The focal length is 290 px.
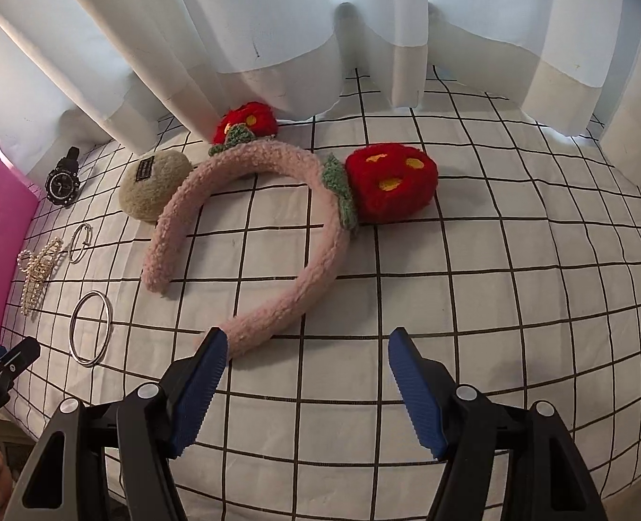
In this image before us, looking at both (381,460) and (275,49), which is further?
(275,49)

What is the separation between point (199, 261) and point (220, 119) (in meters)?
0.151

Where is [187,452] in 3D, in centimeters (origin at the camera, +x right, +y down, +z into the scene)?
(-8.7, 12.7, 14.7)

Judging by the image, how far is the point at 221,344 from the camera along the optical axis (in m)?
0.104

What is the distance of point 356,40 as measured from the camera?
237mm

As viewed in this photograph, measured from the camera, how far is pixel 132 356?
0.181 metres

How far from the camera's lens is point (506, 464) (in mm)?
113

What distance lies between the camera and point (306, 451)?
140mm

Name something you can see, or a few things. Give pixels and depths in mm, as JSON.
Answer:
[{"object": "beige fluffy clip", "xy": [150, 190], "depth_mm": 203}, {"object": "pink fluffy headband", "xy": [316, 255], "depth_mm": 162}]

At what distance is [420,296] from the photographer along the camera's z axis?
168mm

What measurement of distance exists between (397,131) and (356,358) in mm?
186

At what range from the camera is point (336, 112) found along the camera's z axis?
9.84 inches

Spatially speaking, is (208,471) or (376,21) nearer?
(208,471)

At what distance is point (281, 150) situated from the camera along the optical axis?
0.648ft

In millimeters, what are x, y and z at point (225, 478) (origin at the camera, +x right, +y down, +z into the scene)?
(-58, 136, 137)

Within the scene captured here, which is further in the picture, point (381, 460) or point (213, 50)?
point (213, 50)

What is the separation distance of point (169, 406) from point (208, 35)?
0.776ft

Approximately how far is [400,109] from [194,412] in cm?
27.5
